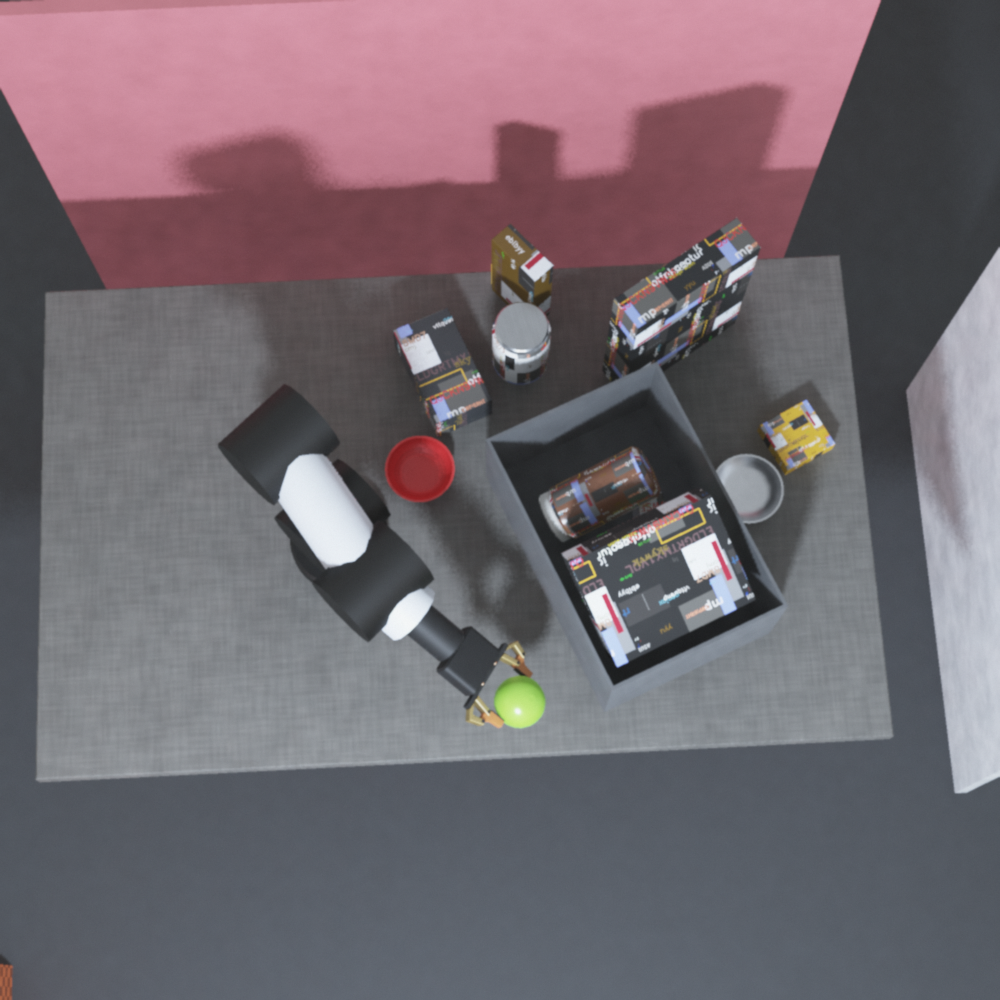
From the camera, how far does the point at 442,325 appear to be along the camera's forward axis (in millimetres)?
2604

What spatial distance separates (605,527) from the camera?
8.473 ft

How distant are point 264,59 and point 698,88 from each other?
627 millimetres

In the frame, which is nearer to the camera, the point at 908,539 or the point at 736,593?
the point at 736,593

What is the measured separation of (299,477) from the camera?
2.286m

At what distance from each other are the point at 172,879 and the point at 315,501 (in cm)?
109.3

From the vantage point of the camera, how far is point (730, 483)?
2.600 metres

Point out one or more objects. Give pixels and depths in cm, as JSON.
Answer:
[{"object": "bowl", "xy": [419, 469], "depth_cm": 260.5}]

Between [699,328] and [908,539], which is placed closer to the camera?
[699,328]

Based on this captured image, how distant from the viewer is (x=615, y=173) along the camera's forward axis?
287.2 cm

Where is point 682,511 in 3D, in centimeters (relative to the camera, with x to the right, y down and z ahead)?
(23.7, 1.5, 235.4)

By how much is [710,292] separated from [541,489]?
380mm

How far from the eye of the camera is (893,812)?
10.289 feet

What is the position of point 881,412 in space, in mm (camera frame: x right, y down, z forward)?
(705, -162, 3340)

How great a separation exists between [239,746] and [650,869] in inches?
36.13

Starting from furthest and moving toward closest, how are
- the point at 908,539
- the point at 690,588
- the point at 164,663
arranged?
the point at 908,539
the point at 164,663
the point at 690,588

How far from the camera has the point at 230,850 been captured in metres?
3.114

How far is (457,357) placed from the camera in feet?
8.499
